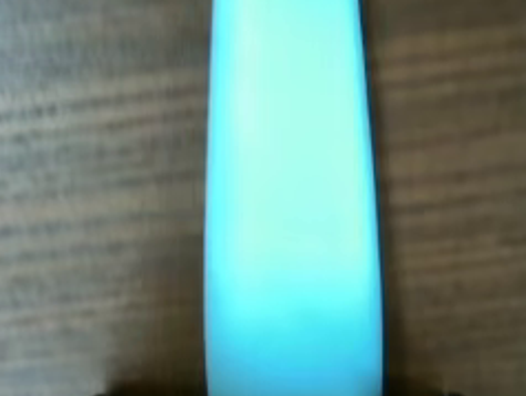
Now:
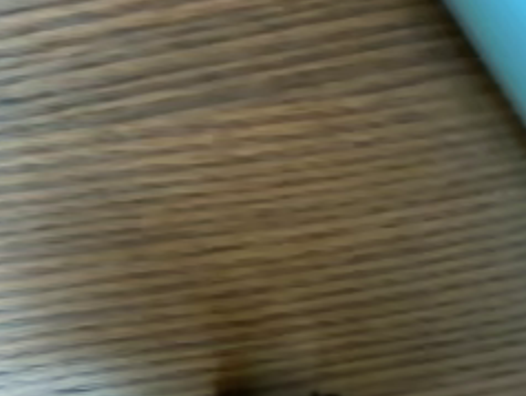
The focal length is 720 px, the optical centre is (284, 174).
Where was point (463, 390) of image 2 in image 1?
out of view
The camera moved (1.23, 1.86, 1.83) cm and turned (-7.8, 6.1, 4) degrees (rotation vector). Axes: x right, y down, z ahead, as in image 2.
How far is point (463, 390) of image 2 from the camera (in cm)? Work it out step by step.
Same point in image 1: out of view, so can't triangulate
Depth by eye: about 10.0 cm
